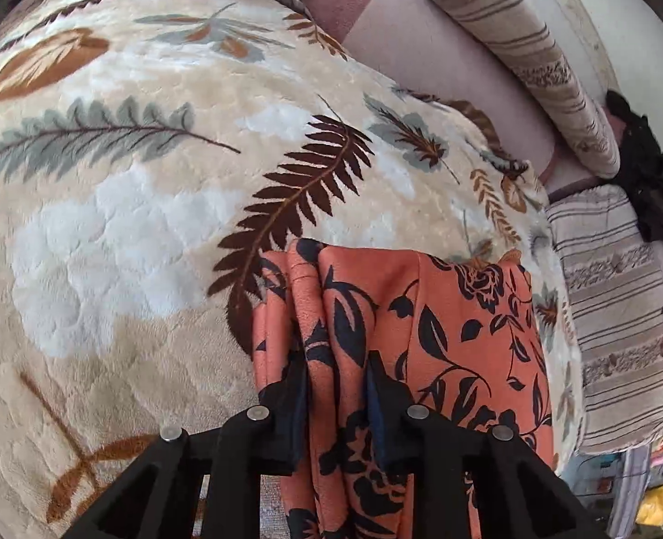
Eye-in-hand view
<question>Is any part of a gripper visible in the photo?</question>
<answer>Yes, it is visible.</answer>
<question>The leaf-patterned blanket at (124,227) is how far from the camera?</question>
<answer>About 10.9 centimetres</answer>
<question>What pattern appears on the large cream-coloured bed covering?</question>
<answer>Leaves and fern fronds.</answer>
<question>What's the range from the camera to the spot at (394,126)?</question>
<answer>About 29.5 centimetres</answer>
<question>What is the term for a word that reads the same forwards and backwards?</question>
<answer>Such a word is called a palindrome.</answer>
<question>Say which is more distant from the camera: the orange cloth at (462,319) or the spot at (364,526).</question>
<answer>The orange cloth at (462,319)</answer>
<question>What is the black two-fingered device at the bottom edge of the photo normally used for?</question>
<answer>It is normally used for grasping and holding objects.</answer>
